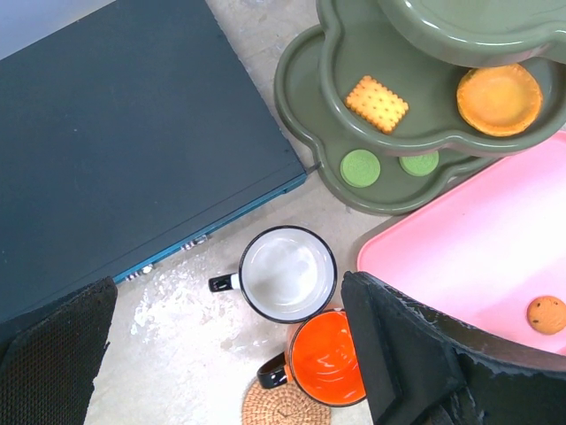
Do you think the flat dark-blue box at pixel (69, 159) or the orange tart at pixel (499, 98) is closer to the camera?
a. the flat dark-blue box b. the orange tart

b. the orange tart

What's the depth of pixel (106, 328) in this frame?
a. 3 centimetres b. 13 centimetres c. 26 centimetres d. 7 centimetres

b. 13 centimetres

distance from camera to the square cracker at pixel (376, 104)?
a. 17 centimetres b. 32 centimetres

b. 32 centimetres

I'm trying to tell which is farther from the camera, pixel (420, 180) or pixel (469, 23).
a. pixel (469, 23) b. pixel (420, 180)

b. pixel (420, 180)

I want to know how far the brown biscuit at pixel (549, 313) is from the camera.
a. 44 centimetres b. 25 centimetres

a. 44 centimetres

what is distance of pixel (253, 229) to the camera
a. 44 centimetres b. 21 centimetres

a. 44 centimetres

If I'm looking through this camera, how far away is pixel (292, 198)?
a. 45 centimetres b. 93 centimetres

a. 45 centimetres

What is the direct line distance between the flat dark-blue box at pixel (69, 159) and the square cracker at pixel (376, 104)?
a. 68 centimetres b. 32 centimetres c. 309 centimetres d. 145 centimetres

b. 32 centimetres

